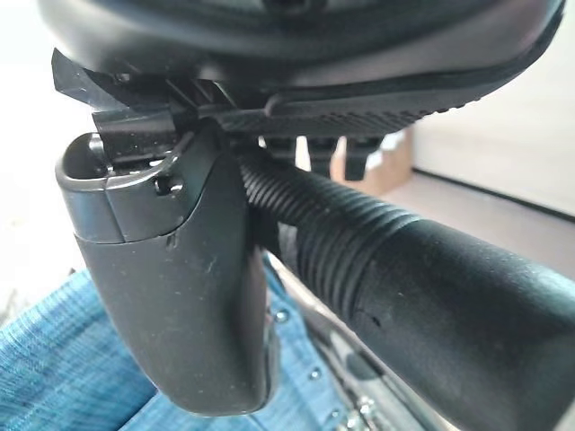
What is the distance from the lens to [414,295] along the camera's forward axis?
84 mm

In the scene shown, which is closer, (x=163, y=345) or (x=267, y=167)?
(x=163, y=345)

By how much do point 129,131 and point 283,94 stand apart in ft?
0.13

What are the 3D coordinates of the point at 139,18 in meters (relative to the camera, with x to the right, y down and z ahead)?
(-0.030, -0.041, 0.054)

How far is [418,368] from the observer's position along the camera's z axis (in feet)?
0.26

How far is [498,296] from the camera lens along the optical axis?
6.4 cm

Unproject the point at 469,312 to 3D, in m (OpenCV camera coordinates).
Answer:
(0.046, 0.022, 0.069)

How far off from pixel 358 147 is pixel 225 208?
69mm

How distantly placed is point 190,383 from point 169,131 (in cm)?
8.2

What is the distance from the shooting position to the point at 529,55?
6.1 cm

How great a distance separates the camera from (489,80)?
6.2 centimetres

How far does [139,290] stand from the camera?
7.1cm

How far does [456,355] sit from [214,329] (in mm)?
63

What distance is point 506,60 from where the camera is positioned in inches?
2.34

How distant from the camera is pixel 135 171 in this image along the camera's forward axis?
2.53 inches

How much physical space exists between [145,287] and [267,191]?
5.3 cm

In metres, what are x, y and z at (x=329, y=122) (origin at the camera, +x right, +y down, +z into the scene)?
(0.013, -0.032, 0.084)

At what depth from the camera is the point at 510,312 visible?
61 millimetres

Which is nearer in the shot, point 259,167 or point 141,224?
point 141,224

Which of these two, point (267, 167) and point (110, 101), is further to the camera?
point (267, 167)

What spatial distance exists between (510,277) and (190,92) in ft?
0.30
